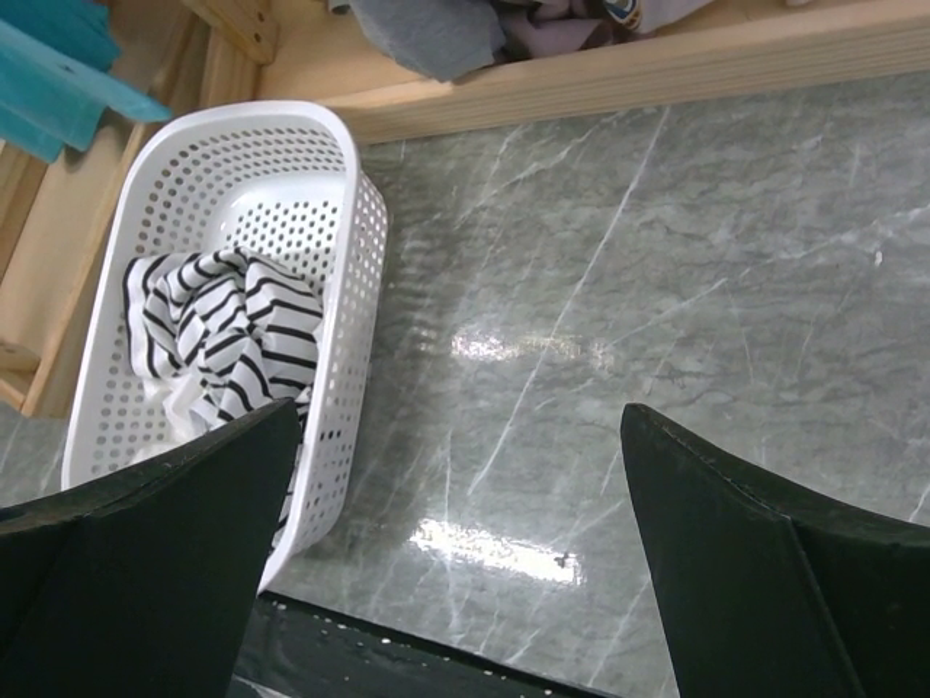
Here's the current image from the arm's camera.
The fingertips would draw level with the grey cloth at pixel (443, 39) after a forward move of 29.5 cm.
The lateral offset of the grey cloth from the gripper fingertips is 1.7 cm left.
